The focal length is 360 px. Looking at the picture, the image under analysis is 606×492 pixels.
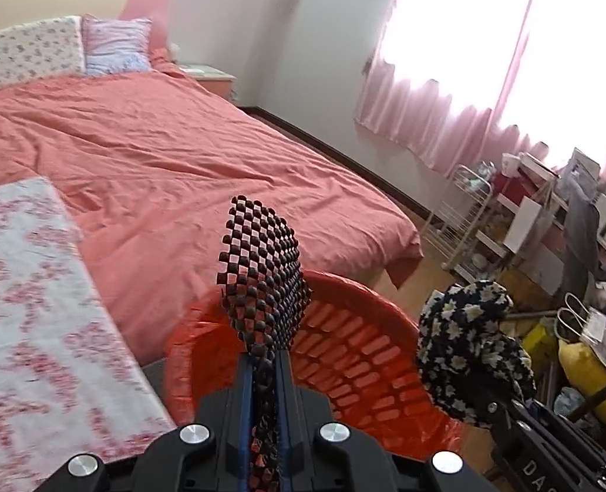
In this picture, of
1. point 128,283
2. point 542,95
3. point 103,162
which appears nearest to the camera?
point 128,283

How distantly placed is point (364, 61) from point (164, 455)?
9.217ft

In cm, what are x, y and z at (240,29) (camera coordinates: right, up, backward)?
(-45.7, 178.0, -254.3)

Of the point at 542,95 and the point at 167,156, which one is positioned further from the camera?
the point at 542,95

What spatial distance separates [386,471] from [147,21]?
2.501 meters

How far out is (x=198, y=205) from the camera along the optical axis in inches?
34.39

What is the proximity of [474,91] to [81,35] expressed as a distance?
2.337m

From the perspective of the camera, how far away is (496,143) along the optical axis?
1944 millimetres

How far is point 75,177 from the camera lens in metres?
0.832

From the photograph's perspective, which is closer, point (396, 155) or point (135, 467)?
point (135, 467)

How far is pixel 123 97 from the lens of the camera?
141.4 cm

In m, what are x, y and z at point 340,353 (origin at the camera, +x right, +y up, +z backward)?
(0.048, -0.134, -0.438)

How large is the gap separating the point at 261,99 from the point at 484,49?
6.542 ft

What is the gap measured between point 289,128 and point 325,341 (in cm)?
281.2

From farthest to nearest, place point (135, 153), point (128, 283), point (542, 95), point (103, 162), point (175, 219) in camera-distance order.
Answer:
point (542, 95) → point (135, 153) → point (103, 162) → point (175, 219) → point (128, 283)

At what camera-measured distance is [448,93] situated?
2.072 meters

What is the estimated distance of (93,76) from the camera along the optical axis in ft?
5.122

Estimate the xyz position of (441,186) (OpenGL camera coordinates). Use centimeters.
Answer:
(94.9, 41.1, -233.7)

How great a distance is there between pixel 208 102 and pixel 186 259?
3.950ft

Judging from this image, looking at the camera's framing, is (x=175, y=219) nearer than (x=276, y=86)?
Yes

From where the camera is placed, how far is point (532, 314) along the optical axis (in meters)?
1.591

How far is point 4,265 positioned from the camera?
25.2cm

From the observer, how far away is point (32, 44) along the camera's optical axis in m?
1.264
